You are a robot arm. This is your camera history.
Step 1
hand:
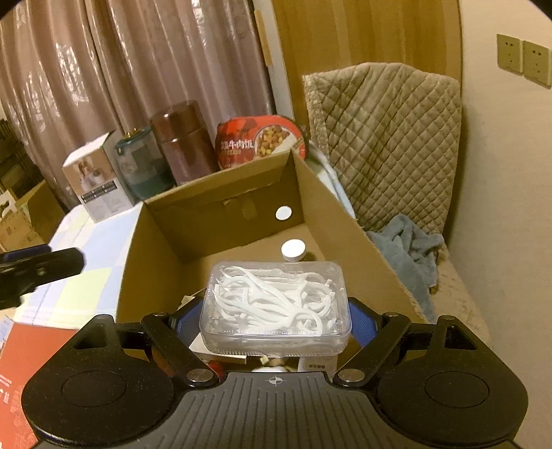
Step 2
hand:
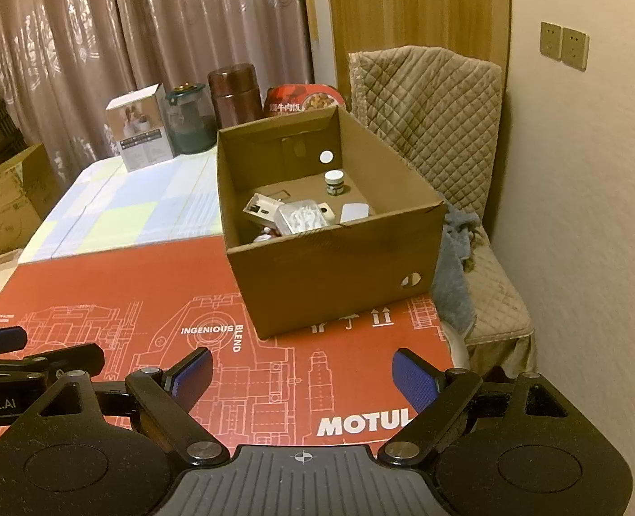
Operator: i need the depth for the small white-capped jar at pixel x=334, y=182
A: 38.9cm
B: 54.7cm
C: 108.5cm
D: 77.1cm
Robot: B
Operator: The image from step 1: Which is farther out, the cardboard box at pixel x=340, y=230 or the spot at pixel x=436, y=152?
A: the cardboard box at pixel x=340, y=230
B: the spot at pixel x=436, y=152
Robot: B
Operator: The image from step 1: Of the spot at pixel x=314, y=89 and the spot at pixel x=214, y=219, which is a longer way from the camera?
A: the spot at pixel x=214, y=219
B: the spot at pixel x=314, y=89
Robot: B
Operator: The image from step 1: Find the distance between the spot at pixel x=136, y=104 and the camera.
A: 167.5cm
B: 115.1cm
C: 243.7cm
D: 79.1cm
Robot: B
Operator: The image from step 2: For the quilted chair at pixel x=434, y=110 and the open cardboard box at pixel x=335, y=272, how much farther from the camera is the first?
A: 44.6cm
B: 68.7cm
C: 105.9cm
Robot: A
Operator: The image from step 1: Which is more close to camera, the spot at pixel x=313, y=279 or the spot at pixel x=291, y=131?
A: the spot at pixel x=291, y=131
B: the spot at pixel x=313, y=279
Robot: B
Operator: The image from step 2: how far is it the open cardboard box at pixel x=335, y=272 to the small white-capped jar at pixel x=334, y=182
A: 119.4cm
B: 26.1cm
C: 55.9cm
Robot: B
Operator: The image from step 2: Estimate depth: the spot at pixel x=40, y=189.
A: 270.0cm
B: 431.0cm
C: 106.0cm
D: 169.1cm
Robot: C
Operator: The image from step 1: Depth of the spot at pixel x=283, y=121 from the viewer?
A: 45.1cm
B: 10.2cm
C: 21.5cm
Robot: A
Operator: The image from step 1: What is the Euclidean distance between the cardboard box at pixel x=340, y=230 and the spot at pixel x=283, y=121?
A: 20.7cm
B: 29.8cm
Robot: B
